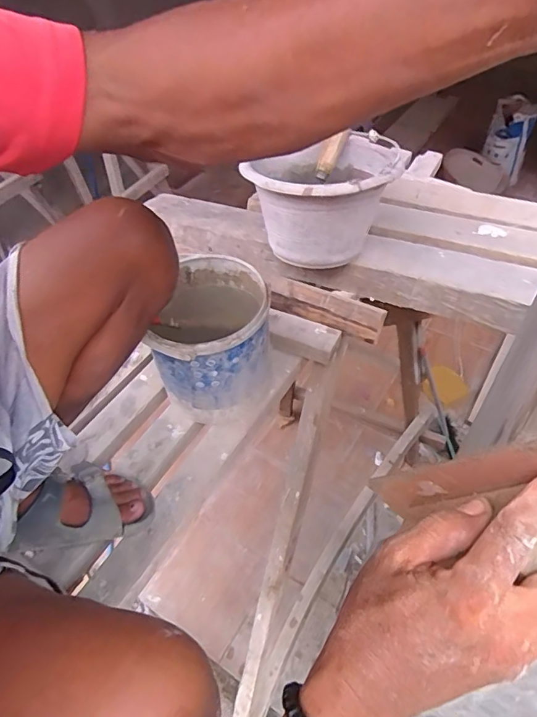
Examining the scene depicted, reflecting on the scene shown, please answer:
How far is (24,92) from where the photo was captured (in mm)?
245

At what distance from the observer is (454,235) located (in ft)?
2.784

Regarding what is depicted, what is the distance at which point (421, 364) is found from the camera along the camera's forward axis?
4.919ft

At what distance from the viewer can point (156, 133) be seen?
279 millimetres

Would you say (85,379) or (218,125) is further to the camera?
(85,379)

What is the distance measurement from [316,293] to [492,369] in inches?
70.51

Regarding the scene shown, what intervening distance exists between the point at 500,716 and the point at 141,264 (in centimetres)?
71.7

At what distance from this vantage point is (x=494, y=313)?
73.8 cm

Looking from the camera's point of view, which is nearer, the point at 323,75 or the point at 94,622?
the point at 323,75

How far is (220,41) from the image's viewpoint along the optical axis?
23.9 cm

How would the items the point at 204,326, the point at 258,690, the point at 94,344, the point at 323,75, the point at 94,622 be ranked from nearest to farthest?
the point at 323,75 → the point at 94,622 → the point at 94,344 → the point at 204,326 → the point at 258,690

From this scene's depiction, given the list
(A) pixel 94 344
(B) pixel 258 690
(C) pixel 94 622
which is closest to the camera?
(C) pixel 94 622

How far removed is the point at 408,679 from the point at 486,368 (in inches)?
90.97

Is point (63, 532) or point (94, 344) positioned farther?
point (63, 532)

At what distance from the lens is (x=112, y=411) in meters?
0.745

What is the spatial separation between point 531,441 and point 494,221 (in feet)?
2.494

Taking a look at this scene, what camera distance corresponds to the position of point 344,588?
5.521 feet

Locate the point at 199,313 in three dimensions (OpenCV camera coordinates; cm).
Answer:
(-9.9, -6.6, 69.0)

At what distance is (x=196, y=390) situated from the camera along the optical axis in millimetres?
665

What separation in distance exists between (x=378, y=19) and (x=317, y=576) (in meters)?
1.420

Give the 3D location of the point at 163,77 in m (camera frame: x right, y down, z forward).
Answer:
(-0.056, -0.151, 0.257)

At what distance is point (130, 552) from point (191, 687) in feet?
1.264

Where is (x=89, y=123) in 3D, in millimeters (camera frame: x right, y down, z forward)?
(-104, -136, 276)
